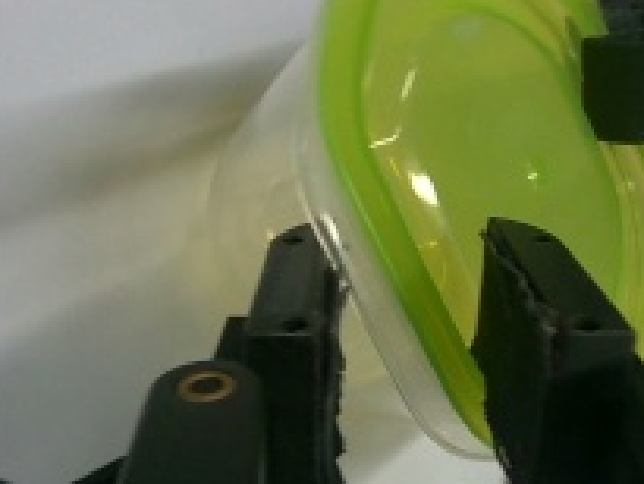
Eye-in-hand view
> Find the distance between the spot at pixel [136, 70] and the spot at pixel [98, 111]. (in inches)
0.7 inches
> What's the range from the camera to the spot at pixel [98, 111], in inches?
6.6 inches
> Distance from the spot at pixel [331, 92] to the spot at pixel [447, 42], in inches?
1.8 inches
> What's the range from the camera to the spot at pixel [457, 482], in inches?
6.5 inches
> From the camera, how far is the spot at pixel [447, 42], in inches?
5.2 inches
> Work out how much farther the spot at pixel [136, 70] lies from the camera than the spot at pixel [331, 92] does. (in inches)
3.2 inches
